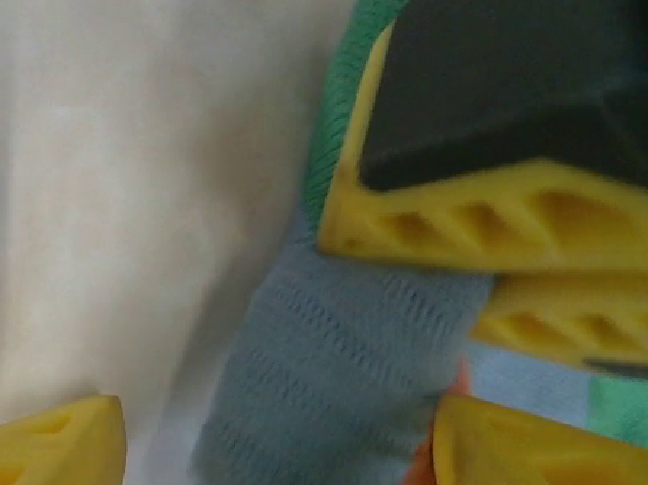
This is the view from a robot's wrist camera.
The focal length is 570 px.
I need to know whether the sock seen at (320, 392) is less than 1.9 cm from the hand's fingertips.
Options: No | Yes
Yes
